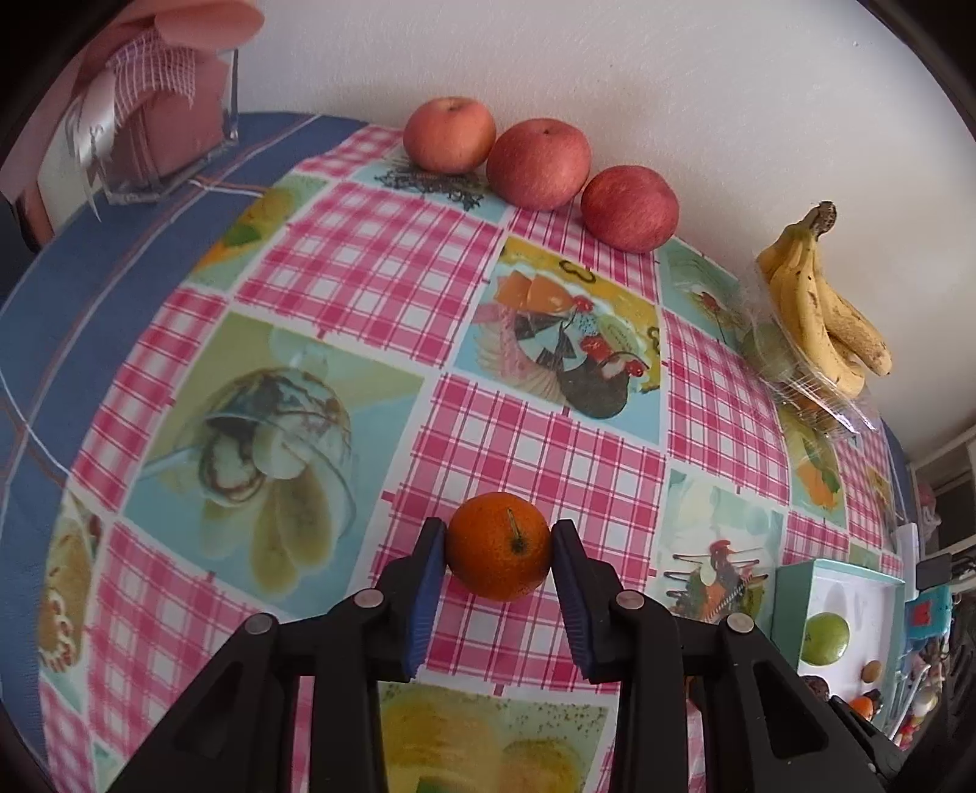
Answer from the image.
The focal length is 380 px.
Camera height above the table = 0.148 m
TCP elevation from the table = 0.019 m
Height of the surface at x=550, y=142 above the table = 0.049 m
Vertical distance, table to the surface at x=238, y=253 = 0.000 m
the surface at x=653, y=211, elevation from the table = 0.039 m
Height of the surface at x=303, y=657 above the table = 0.068 m
